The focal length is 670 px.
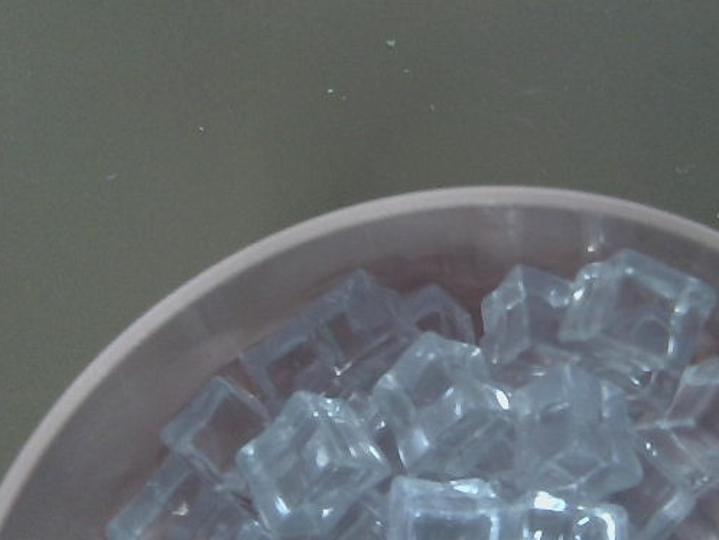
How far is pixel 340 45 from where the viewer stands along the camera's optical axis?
0.713ft

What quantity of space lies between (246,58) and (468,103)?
73 millimetres

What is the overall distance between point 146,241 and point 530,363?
0.425ft

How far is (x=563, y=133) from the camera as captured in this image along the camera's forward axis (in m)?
0.215

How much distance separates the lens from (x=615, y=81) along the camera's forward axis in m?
0.214

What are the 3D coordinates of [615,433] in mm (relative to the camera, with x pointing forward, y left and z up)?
(154, -60, -38)

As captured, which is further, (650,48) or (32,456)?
(650,48)

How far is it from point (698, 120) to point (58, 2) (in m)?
0.211

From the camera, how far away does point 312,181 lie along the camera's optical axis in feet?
0.713

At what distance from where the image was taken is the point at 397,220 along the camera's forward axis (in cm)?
12.2

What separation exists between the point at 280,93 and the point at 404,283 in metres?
0.091

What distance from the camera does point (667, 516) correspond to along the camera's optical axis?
15.8 cm

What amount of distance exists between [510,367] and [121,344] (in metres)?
0.083

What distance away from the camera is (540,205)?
0.120 m

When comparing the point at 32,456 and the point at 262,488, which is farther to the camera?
the point at 262,488

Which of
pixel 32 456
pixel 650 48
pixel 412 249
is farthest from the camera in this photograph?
pixel 650 48

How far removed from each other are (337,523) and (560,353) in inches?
2.56

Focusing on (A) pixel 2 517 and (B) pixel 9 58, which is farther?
(B) pixel 9 58

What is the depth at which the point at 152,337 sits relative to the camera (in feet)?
0.399

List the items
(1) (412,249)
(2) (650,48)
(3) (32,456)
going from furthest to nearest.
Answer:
(2) (650,48) → (1) (412,249) → (3) (32,456)

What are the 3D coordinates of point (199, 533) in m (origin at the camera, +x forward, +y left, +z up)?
(0.158, 0.036, -0.061)

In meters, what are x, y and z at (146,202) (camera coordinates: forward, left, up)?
(0.219, 0.068, 0.022)

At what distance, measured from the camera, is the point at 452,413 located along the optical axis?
0.500 feet
